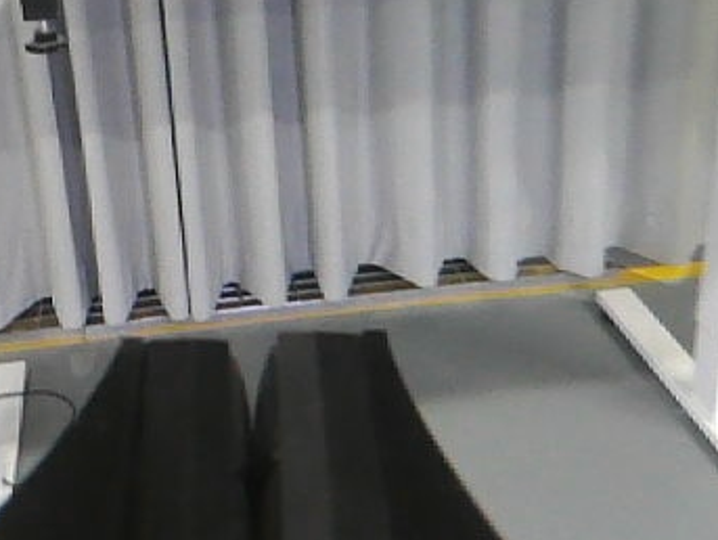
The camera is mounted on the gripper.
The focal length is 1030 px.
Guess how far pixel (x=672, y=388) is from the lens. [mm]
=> 1674 mm.
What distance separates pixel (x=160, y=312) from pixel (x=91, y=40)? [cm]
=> It comes to 51.4 cm.
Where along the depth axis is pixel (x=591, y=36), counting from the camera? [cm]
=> Pixel (x=591, y=36) sits about 172.0 cm away.
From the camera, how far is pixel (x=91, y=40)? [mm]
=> Maybe 1529 mm.
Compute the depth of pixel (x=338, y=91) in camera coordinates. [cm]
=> 167.2 cm or so.
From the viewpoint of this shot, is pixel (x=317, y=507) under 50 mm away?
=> no
